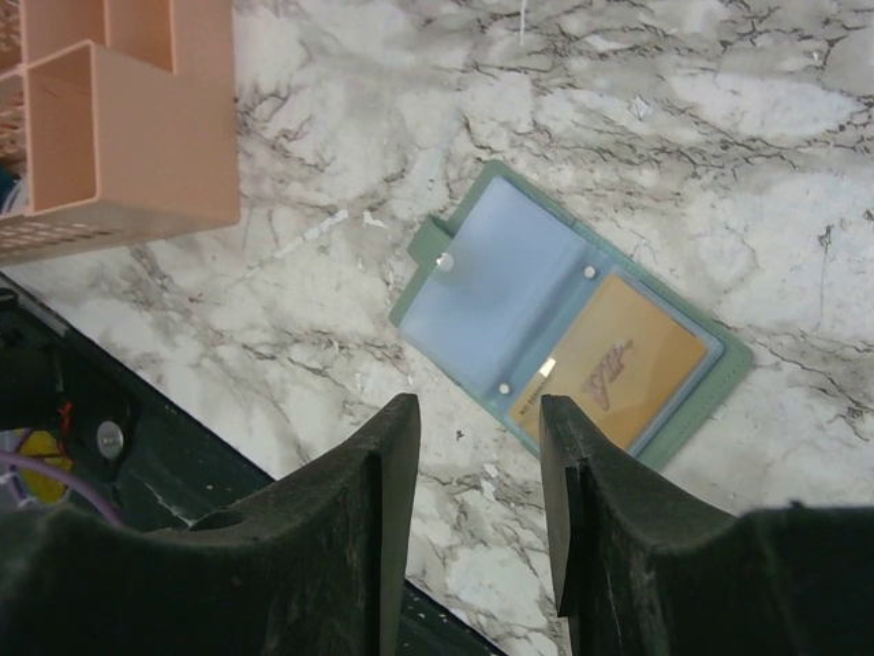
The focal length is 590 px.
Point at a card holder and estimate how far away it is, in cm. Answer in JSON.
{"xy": [534, 313], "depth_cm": 28.3}
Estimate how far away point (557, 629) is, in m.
0.293
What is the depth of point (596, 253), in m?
0.273
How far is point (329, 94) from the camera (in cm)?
34.9
